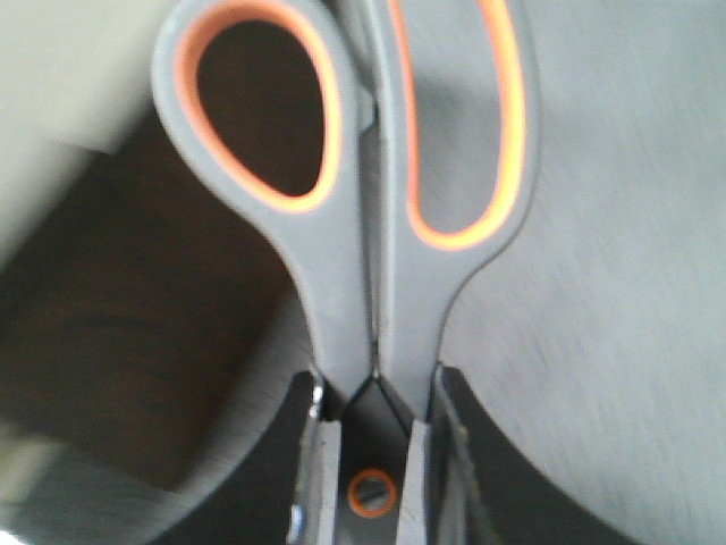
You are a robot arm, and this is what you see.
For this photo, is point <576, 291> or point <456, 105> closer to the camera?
point <576, 291>
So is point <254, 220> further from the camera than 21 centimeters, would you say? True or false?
false
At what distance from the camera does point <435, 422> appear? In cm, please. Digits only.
10.0
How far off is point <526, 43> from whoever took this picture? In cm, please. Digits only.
13.0
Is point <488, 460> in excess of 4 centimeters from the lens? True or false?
true
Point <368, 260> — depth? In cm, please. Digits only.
12.4
